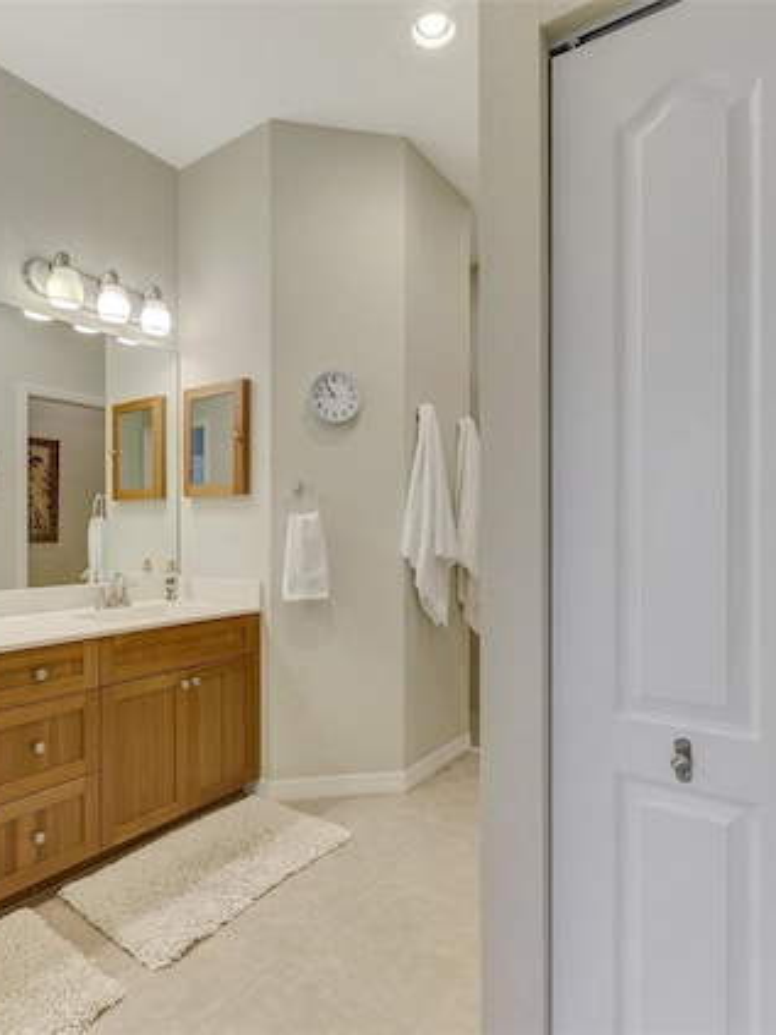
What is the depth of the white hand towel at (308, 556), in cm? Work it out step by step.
Endpoints: (305, 511), (305, 601)
True span ≈ 39.7 cm
Span in the image = 601 - 511 = 90 px
Focal length ≈ 620 px
Distance from the camera = focal length × true span / span in the image = 620 × 39.7 / 90 = 273.5 cm
